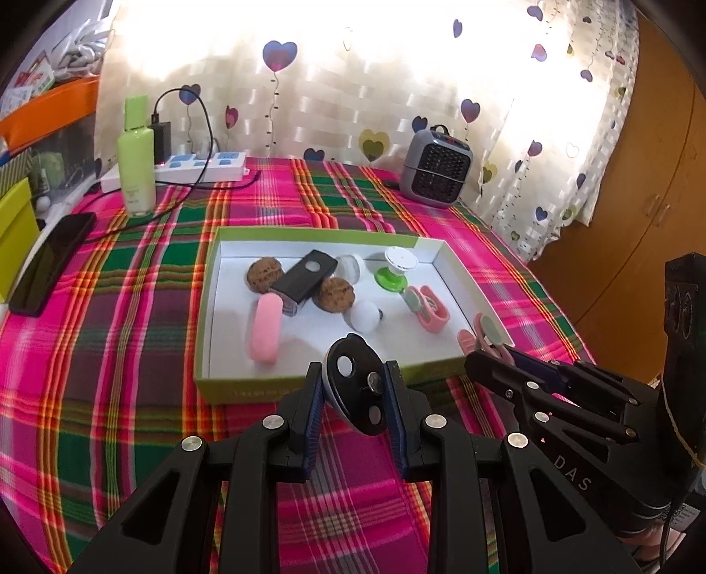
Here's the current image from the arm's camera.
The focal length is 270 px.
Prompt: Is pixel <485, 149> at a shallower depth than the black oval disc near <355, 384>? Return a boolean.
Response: false

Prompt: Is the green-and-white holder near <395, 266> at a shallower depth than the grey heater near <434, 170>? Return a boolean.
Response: true

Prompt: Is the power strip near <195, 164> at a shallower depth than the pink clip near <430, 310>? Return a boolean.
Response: false

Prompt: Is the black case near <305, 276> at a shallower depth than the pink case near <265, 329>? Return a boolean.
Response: false

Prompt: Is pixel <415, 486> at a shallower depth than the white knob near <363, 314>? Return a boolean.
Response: true

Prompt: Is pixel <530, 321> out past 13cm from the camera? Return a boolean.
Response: true

